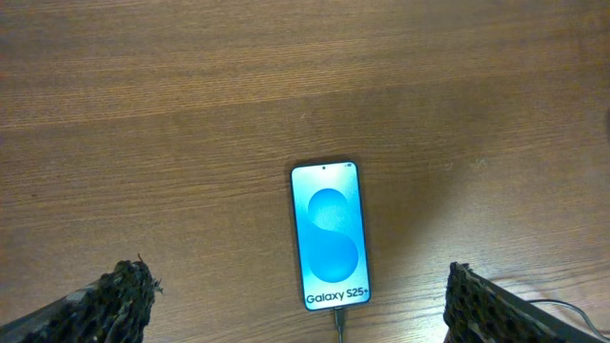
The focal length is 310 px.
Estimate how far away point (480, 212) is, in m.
0.373
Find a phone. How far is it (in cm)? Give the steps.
Location: (335, 279)
Opposite edges: (323, 164), (338, 306)
Apparent size = sqrt((338 - 323)^2 + (306 - 164)^2) = 143 px
Real size ≈ 15.7 cm
Distance from the camera = focal length * real size / apparent size = 310 * 15.7 / 143 = 34.0 cm
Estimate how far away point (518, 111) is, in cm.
38.3
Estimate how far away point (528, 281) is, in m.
0.378
